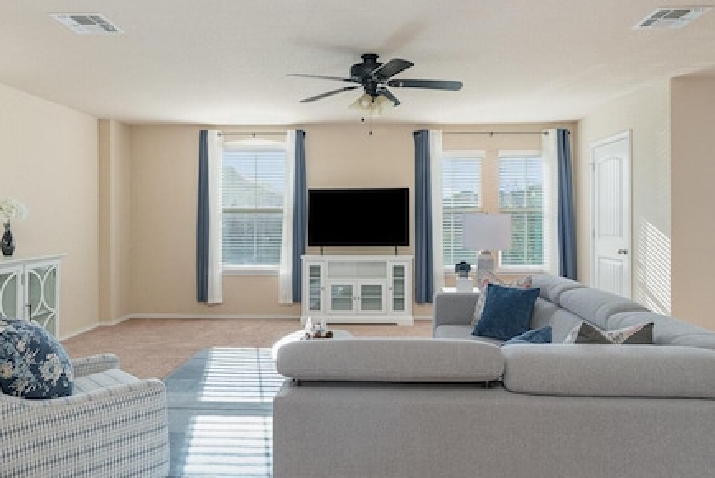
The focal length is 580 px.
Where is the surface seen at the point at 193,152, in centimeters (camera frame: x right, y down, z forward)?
(-207, -110, 725)

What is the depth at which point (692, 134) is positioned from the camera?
484 centimetres

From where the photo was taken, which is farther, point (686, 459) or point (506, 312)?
point (506, 312)

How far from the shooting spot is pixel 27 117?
5378mm

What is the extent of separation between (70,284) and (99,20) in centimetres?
379

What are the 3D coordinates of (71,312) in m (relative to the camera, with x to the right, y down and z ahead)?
(-3.09, 0.78, 6.31)

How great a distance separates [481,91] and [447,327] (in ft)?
7.61

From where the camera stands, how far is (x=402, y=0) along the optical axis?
9.87 feet

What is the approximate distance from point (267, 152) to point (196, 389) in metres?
3.77

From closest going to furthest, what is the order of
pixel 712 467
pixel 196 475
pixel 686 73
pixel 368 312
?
pixel 712 467 < pixel 196 475 < pixel 686 73 < pixel 368 312

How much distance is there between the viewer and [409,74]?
4.72 meters

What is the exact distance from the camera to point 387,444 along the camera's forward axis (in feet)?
6.42

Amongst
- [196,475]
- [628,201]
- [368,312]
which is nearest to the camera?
[196,475]

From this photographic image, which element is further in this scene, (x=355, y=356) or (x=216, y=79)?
(x=216, y=79)

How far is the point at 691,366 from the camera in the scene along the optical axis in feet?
6.34

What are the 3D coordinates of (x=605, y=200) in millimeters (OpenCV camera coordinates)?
(2663, -423, 6162)

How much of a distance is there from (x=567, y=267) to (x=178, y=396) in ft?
15.5

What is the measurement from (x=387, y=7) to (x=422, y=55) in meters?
1.02

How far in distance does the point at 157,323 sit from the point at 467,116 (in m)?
4.40

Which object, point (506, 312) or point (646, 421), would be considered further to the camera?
point (506, 312)

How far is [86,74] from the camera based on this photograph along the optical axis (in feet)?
15.1

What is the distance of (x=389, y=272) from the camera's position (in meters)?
6.90

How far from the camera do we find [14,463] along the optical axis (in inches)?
90.7
